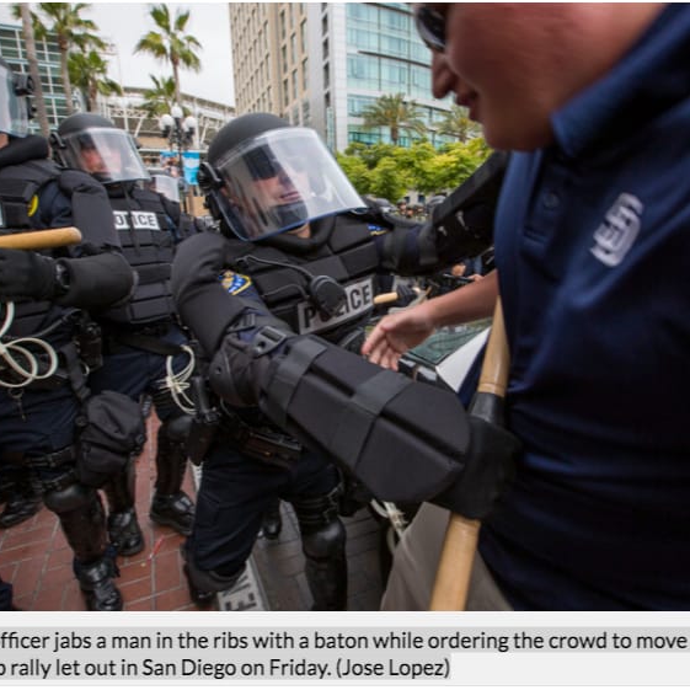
Query: depth from camera for the police officer's black glove seen at (482,471)
Result: 27.9 inches
Query: Need depth of the utility pouch on belt seen at (107,437) from the camera.
Result: 59.0 inches
Query: Does the surface at (515,30) or the riot helmet seen at (272,177) sit farther from the camera?
Result: the riot helmet seen at (272,177)
Query: depth of the surface at (627,584)
Result: 26.7 inches
Query: How far would I have to move to get from the police officer's black glove seen at (482,471) to the utility pouch on belt seen at (107,437) in a straight line?
Result: 44.5 inches
Query: Estimate depth: the surface at (59,577).
Result: 69.1 inches
